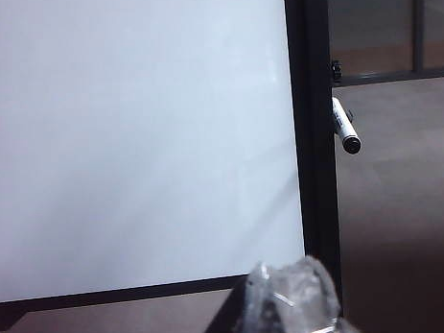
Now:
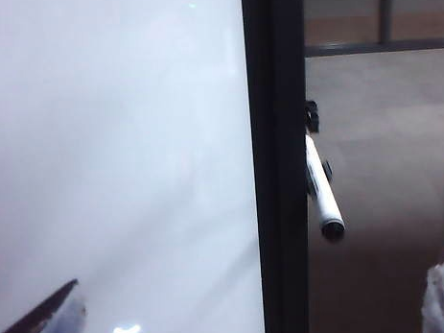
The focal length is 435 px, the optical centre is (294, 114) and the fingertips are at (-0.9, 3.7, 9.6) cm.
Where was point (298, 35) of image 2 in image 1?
[324, 10]
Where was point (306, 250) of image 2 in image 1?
[335, 171]
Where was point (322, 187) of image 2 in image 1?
[345, 123]
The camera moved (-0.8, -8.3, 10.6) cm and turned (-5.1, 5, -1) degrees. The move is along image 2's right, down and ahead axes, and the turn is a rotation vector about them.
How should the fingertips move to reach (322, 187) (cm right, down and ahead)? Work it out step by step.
Match in image 1: (345, 123)
Lens distortion: small
Corrected for the turn = (345, 123) rotated by (5.1, -5, 1) degrees = (307, 85)
Disparity in y = 85 − 187 = -102 px
Pixels from centre = 85 − 114 = -29 px
Depth = (focal length × move down − pixels from centre × move ahead) ÷ disparity = (435 × (-8.3) − (-29) × 10.6) ÷ (-102) = (-3610.5 − (-307.4)) ÷ (-102) = -3303.1 ÷ (-102) = 32.4 cm
Right of the camera = (x − centre x) × depth ÷ focal length = (322 − 294) × 32.4 ÷ 435 = 2.1 cm
Down from the camera = (y − centre y) × depth ÷ focal length = (187 − 114) × 32.4 ÷ 435 = 5.4 cm
Offset = (right, down, depth) − fingertips = (2.1, 5.4, 32.4) − (-0.9, 3.7, 9.6) = (3.0, 1.7, 22.8) cm
Between the fingers? no
